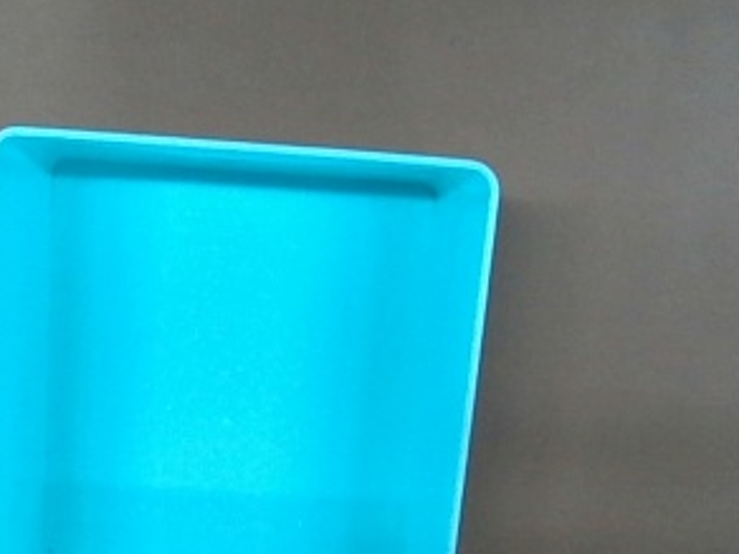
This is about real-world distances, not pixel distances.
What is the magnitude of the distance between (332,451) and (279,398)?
4.6cm

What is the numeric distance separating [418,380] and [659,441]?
0.156 meters

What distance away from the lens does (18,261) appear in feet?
1.614

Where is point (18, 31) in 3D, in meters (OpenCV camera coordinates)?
(-0.194, -0.136, 0.541)

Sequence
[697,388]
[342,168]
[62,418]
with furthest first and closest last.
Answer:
[697,388], [62,418], [342,168]

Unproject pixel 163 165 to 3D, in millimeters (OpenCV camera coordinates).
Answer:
(-116, -62, 549)

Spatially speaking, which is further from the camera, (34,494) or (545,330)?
(545,330)

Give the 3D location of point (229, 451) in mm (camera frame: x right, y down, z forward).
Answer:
(-84, 104, 573)

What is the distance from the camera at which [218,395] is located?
0.570m

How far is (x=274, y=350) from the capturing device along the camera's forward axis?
1.875 ft

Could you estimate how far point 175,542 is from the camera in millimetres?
575

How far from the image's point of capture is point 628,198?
58.7cm

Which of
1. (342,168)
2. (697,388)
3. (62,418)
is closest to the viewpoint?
(342,168)

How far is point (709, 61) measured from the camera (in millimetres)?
585

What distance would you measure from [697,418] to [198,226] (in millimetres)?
317

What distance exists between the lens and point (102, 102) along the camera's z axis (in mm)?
549

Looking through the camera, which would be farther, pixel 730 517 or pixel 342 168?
pixel 730 517

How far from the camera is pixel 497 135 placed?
57.6 centimetres

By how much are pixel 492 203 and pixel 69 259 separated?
242 mm

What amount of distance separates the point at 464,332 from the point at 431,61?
164mm

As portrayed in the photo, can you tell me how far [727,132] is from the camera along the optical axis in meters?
0.590

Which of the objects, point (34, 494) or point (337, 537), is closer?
point (34, 494)
